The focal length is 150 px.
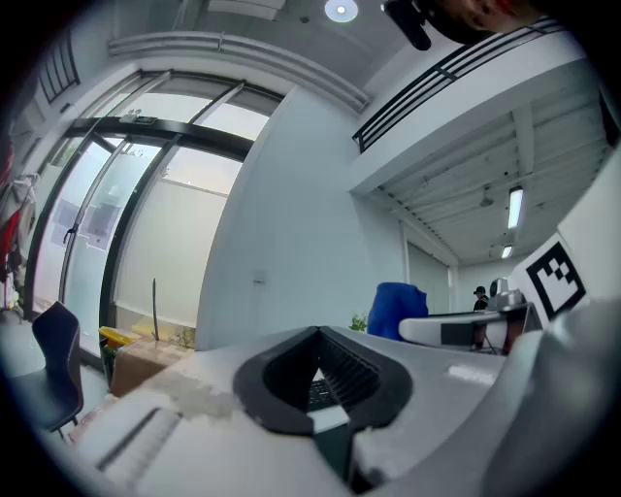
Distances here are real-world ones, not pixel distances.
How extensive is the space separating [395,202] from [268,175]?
6.118ft

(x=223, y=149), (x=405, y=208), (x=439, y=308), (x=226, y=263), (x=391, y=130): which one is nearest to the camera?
(x=226, y=263)

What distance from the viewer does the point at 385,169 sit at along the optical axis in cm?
130.6

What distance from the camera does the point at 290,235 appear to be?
3.928 feet

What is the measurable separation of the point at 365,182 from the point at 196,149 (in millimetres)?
2056

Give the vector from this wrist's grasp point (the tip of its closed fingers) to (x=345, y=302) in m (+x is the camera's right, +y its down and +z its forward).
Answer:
(0.286, 0.430, 1.209)

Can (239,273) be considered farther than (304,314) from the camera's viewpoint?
No

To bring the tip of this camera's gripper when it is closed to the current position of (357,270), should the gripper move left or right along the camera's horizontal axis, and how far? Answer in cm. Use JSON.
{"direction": "right", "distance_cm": 43.8}

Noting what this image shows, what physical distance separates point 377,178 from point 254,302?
1.693 m

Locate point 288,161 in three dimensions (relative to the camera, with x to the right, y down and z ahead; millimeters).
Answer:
(-268, -926, 1357)

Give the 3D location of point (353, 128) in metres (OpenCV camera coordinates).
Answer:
(0.757, -2.388, 2.299)

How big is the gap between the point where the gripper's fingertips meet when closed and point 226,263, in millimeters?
1013

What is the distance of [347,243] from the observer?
1.494m

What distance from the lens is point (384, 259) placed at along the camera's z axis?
1757 mm

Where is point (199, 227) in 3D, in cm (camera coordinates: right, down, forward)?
(-107.4, -22.0, 114.7)

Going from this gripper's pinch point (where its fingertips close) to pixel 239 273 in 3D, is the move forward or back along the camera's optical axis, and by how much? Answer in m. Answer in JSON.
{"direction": "forward", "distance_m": 0.834}

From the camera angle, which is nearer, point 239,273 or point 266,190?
point 239,273

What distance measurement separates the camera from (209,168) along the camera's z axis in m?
1.291

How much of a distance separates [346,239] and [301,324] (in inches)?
36.67

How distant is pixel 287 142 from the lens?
55.62 inches

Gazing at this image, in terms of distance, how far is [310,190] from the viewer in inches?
55.20

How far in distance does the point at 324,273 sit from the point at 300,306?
35.8 centimetres

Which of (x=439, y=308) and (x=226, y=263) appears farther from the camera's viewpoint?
(x=439, y=308)

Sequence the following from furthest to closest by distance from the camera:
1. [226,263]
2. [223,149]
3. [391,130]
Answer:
[223,149] > [391,130] > [226,263]

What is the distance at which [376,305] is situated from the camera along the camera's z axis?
6.13 inches

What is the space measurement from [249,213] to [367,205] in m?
1.455

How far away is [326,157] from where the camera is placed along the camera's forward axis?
1.653 m
